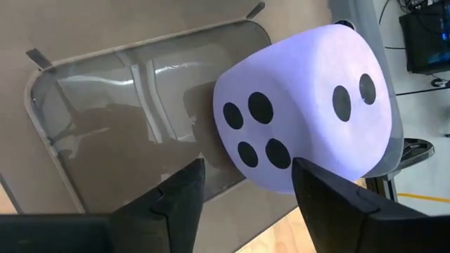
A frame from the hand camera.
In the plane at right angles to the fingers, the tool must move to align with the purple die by 3 centimetres to the right and 3 centimetres up.
